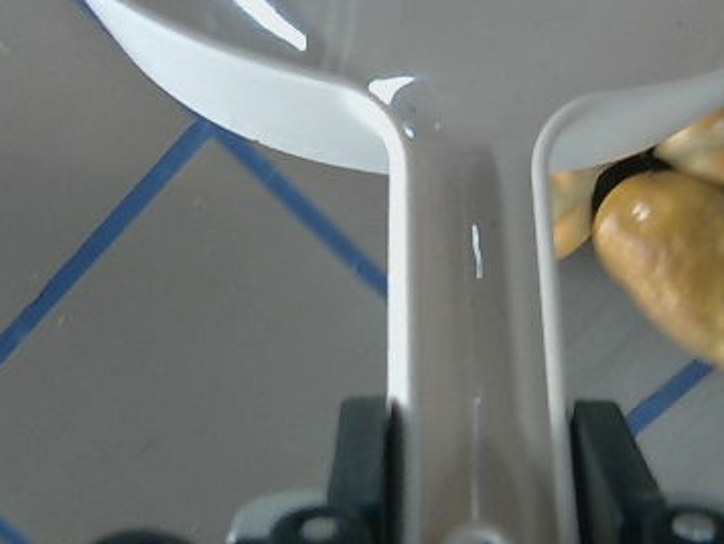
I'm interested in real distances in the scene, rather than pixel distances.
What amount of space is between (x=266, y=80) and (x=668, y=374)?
0.311 metres

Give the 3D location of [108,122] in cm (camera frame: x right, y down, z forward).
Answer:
(-11.5, -6.8, 43.6)

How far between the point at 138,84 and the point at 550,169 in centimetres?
29.3

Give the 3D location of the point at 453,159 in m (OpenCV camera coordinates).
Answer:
(0.016, -0.020, 0.163)

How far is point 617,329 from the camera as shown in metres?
0.425

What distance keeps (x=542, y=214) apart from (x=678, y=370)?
0.296 meters

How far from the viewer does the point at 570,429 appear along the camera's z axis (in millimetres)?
146

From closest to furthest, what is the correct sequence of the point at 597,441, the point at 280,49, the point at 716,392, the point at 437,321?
the point at 597,441, the point at 437,321, the point at 280,49, the point at 716,392

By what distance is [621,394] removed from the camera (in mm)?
431

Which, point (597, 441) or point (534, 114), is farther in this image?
point (534, 114)

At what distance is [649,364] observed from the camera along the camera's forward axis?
1.401ft

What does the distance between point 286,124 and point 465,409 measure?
6.8cm

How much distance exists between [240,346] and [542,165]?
312mm

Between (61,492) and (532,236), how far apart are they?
38.9 cm

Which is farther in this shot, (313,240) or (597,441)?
(313,240)

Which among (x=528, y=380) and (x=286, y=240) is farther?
(x=286, y=240)

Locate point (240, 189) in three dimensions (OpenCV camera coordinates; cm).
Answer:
(-5.5, -3.8, 43.5)

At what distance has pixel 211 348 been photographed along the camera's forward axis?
1.494 feet

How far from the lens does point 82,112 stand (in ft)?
1.432

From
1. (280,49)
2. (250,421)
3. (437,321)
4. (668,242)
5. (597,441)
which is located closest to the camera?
(597,441)

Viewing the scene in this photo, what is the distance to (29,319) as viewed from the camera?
465 mm

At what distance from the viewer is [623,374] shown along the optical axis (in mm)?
429

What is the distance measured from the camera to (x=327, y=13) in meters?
0.241
